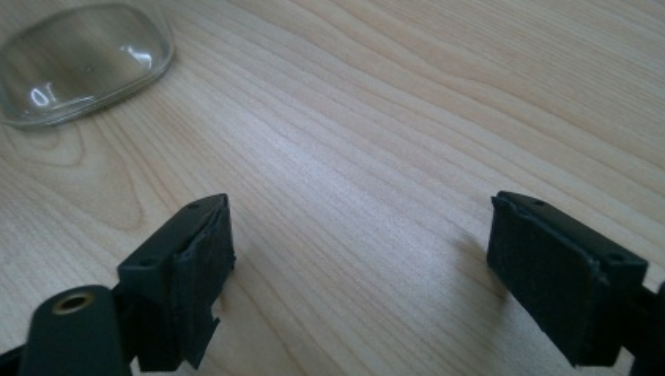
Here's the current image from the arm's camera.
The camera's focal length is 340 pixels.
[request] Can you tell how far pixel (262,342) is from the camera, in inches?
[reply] 3.7
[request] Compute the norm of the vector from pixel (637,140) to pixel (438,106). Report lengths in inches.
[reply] 2.9
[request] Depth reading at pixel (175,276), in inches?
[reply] 2.4
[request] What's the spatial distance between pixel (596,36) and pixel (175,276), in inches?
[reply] 7.6
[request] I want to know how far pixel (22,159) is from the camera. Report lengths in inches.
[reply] 4.8
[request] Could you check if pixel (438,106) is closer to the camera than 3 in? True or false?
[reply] False
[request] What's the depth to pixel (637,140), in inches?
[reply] 4.9
